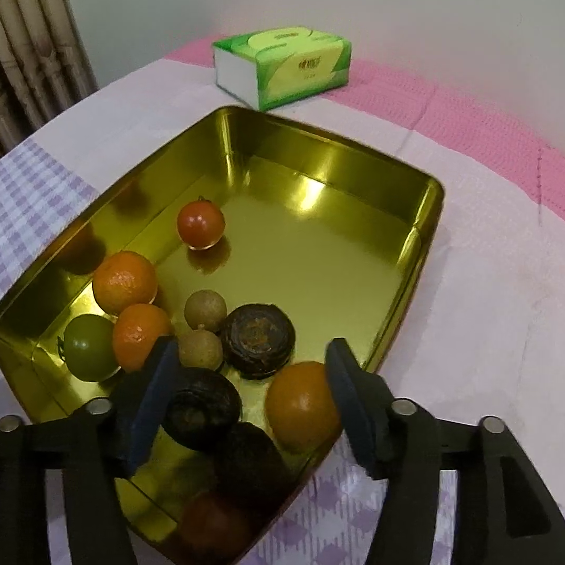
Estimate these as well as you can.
<question>Would the smooth orange at column 300, row 403 have to move rightward in the image to sit directly above or below the green tomato at column 88, row 348? Format: JSON</question>
<answer>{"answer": "no"}</answer>
<question>Suppose scene points in front of the lens get negative z values. Which object's z is the maximum of the two, the smooth orange at column 300, row 403 or the red tomato at column 199, row 223? Format: JSON</question>
<answer>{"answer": "the smooth orange"}</answer>
<question>If the camera swivels sideways, in which direction, left or right, does the green tomato at column 88, row 348 get centred before it is lost? Format: JSON</question>
<answer>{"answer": "left"}</answer>
<question>Reading the objects left to right like words in a sentence, does the red tomato at column 199, row 223 come after or before the smooth orange at column 300, row 403? Format: JSON</question>
<answer>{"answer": "before"}</answer>
<question>After exchanging the positions of the smooth orange at column 300, row 403 and the red tomato at column 199, row 223, would the camera see the red tomato at column 199, row 223 as the nearer of the two? Format: JSON</question>
<answer>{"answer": "yes"}</answer>
<question>Scanning this photo from top to bottom, which of the red tomato at column 199, row 223 or the smooth orange at column 300, row 403 do you reach last? Format: JSON</question>
<answer>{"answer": "the smooth orange"}</answer>
